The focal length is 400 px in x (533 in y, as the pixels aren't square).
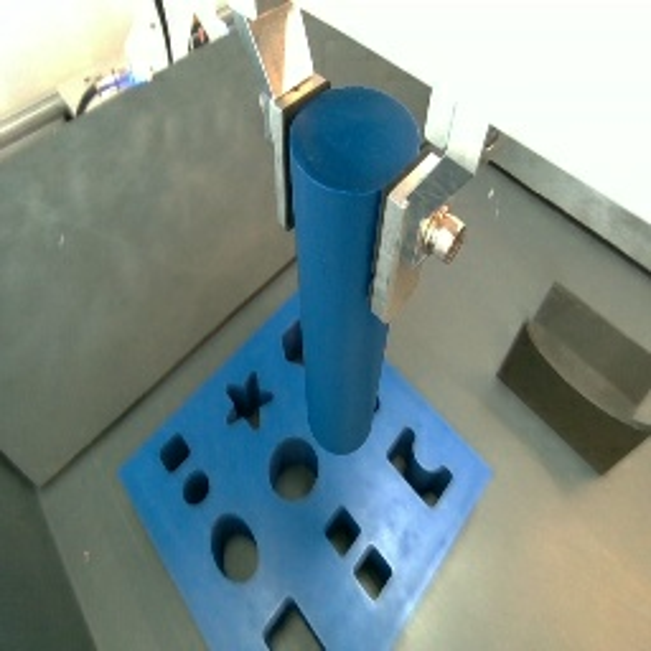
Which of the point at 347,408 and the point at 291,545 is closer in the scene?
the point at 347,408

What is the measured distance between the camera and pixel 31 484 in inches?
15.15

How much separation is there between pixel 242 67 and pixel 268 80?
1.225 feet

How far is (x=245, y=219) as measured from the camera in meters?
0.469

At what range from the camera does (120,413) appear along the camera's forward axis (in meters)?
0.409

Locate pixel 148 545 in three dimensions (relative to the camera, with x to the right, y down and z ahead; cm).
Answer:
(-15.4, 14.8, 36.0)

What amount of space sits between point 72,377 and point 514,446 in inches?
17.33

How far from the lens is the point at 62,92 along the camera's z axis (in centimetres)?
71.5

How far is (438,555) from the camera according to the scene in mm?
306

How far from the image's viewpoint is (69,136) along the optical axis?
373mm

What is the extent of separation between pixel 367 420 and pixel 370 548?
0.471ft

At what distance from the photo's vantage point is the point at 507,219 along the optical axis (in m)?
0.544

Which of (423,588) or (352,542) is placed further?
(352,542)

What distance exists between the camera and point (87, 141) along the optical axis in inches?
14.98

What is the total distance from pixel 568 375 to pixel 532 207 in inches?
9.22

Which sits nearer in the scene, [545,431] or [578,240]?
[545,431]

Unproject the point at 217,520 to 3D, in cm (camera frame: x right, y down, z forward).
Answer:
(-8.1, 11.7, 32.2)

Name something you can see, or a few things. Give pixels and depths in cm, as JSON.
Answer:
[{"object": "flat blue block", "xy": [408, 522], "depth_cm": 31.8}, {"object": "smooth blue cylinder peg", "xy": [339, 283], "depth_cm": 13.3}]
